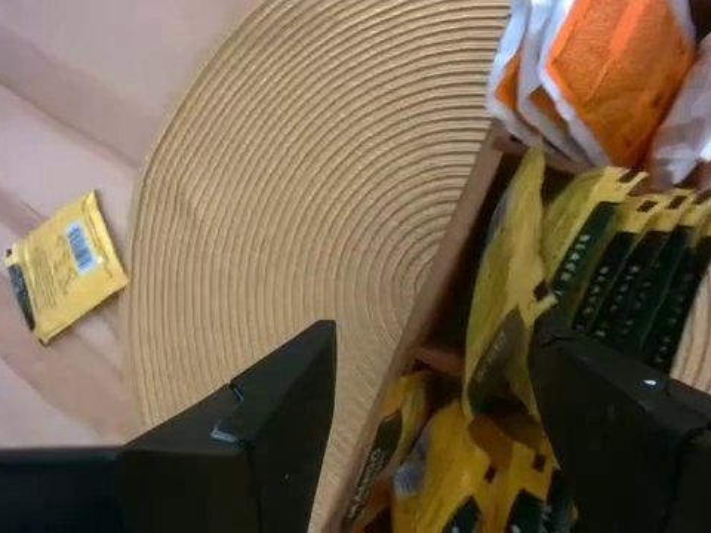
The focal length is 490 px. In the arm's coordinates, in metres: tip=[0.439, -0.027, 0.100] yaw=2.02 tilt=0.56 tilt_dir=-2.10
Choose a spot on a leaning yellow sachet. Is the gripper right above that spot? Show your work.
Leaning yellow sachet: pixel (502, 302)
Going straight down, the gripper lands at: (470, 337)
Offset right in the picture ≈ 0.011 m
Offset up in the picture ≈ 0.010 m
Picture right, in the arm's axes = (cos(yaw), sin(yaw)) = (cos(2.02), sin(2.02)) = (-0.434, 0.901)
Picture up, in the arm's axes = (-sin(yaw), cos(yaw)) = (-0.901, -0.434)
Move = offset right × picture right + offset up × picture up = 0.011 × (-0.434, 0.901) + 0.010 × (-0.901, -0.434) = (-0.014, 0.006) m
Goal = tip + move = (0.439, -0.027) + (-0.014, 0.006) = (0.425, -0.021) m
Length of the move = √((-0.014)² + 0.006²) = 0.015 m
Lined up (within 0.02 m)? 0.015 < 0.02, so yes
